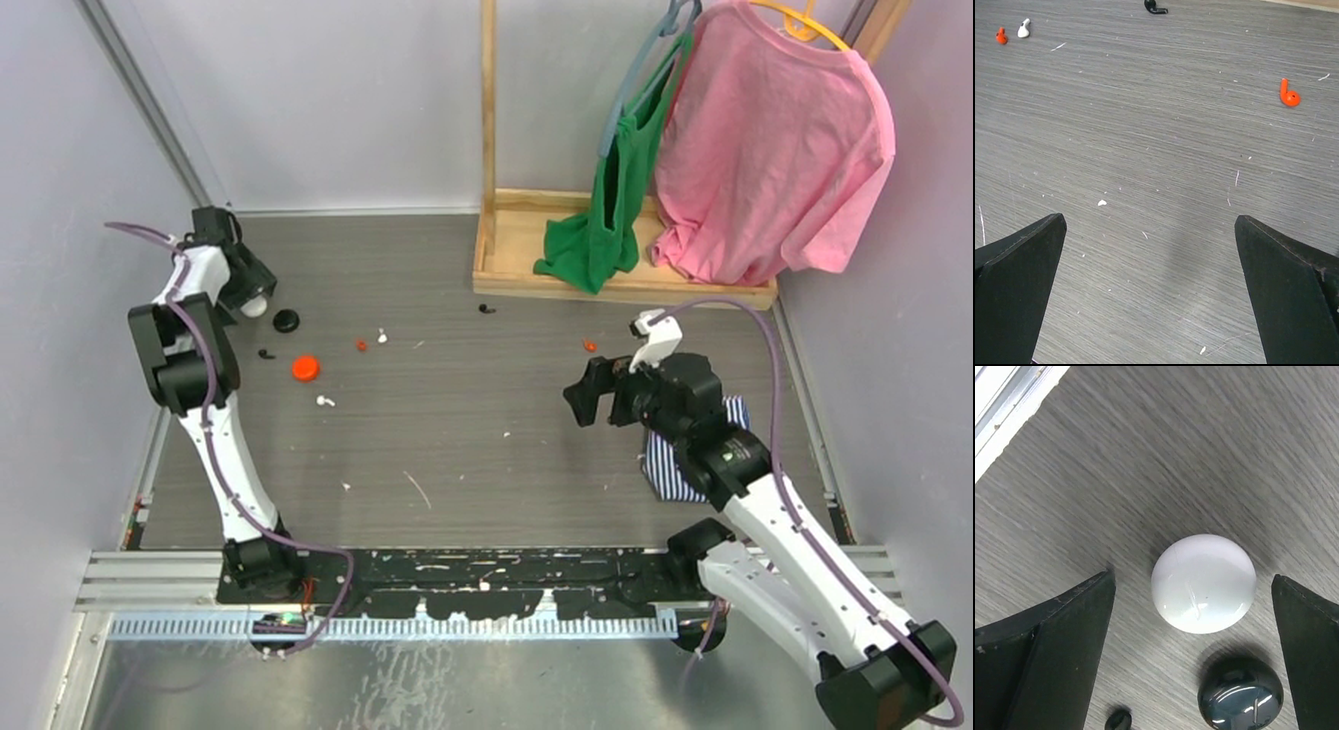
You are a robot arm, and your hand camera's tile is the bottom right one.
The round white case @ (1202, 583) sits 2.0 centimetres from the gripper's fingertips.
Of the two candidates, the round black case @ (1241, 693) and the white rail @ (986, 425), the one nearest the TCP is the round black case.
